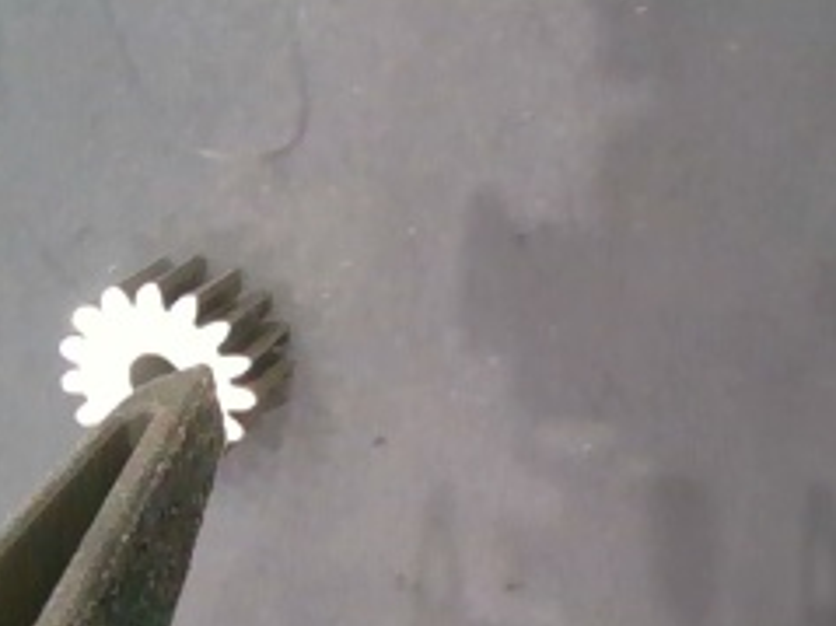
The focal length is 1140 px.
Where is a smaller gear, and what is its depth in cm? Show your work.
Pixel: (173, 323)
Edge pixels: (76, 335), (284, 356)
Size in pixels = sqrt((284 - 76)**2 + (356 - 335)**2) = 209 px
Real size ~ 5.2 cm
Distance = focal length * real size / size in pixels = 1140 * 5.2 / 209 = 28.4 cm
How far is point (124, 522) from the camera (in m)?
0.099
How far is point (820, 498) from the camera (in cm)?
30.8
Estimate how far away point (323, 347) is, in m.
0.310
